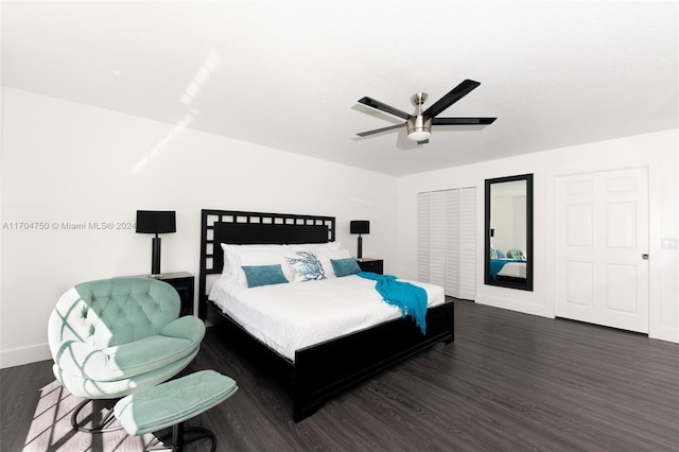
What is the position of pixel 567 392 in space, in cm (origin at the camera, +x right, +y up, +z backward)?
(190, -139, -240)

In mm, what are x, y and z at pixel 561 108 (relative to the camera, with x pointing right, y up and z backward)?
(2362, 1246, -3051)

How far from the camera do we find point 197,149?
151 inches

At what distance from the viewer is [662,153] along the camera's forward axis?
3709mm

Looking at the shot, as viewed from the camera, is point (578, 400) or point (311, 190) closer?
point (578, 400)

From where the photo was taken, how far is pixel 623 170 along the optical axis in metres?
4.01

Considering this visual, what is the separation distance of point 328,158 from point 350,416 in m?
4.09

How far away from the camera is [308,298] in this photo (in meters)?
2.79

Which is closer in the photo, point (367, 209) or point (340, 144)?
point (340, 144)

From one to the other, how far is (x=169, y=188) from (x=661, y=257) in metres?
6.36

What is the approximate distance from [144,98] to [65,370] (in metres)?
2.49

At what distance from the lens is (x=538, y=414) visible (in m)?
2.11

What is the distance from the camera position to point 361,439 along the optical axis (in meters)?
1.84

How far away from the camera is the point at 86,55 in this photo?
2.23m

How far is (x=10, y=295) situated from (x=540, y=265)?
671 cm

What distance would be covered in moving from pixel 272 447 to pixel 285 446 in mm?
84

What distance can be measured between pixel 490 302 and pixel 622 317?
171cm

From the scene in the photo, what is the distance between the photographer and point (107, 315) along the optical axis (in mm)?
2283

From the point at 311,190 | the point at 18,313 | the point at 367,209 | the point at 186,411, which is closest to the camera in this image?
the point at 186,411

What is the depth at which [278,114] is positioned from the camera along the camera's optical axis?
3250 millimetres

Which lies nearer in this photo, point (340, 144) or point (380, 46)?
point (380, 46)

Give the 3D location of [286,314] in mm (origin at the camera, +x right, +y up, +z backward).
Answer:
(-426, -718, -2326)

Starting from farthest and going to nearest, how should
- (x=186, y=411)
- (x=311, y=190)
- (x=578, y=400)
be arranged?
(x=311, y=190) > (x=578, y=400) > (x=186, y=411)
